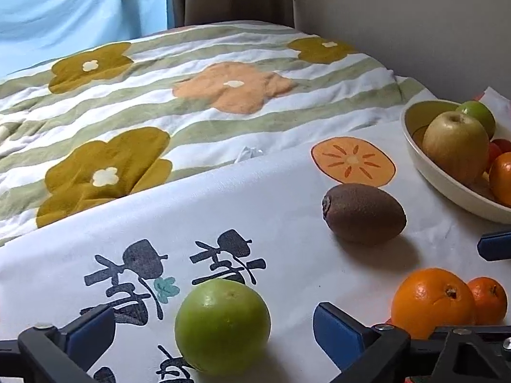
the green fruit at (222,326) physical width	51 millimeters
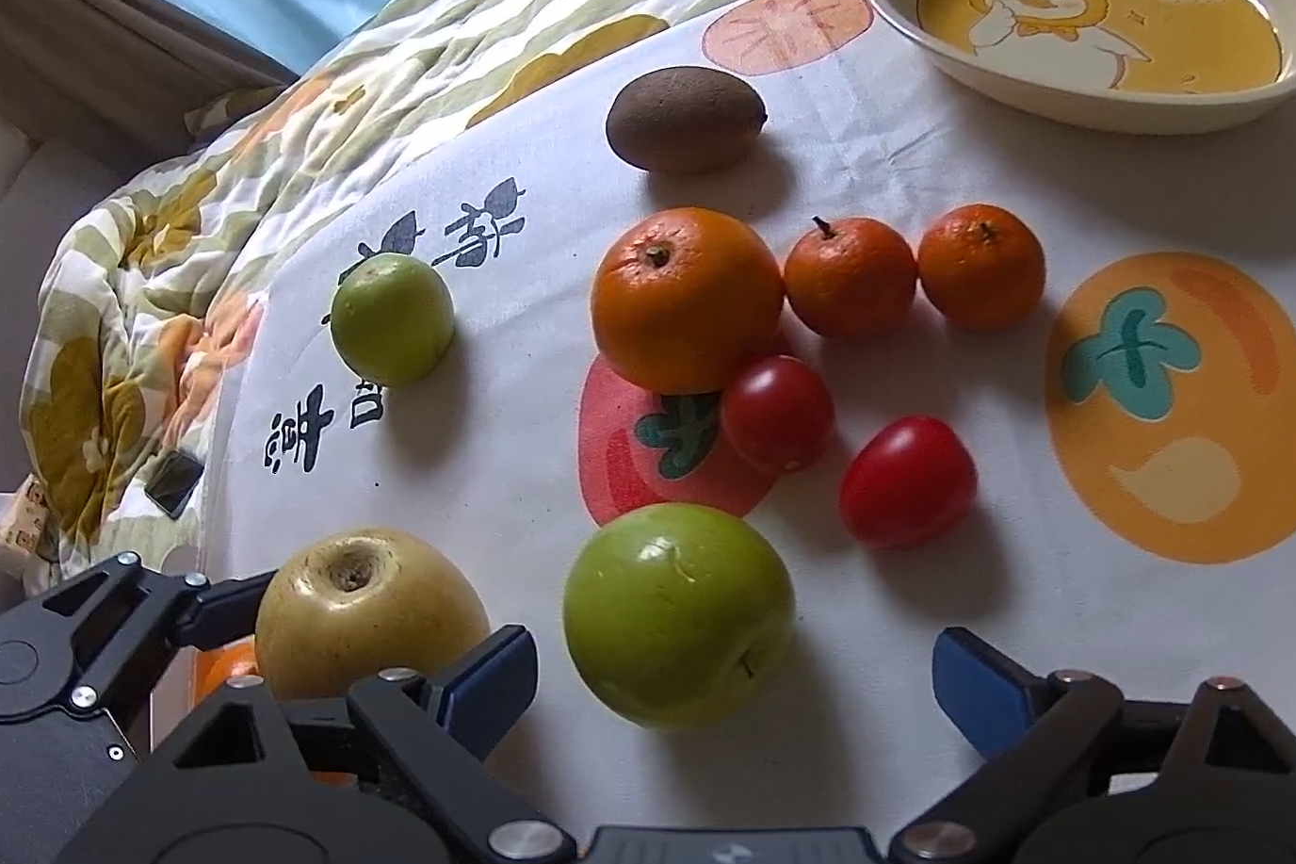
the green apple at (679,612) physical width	53 millimeters
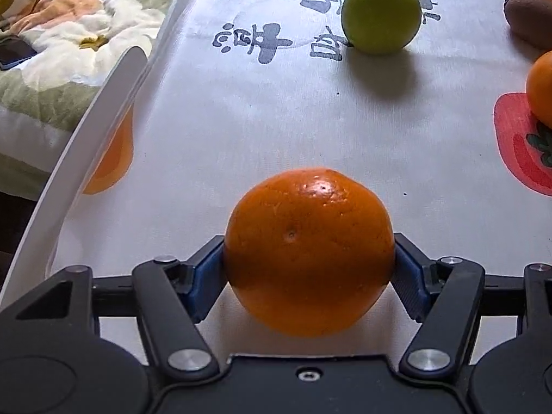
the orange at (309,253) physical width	54 millimeters
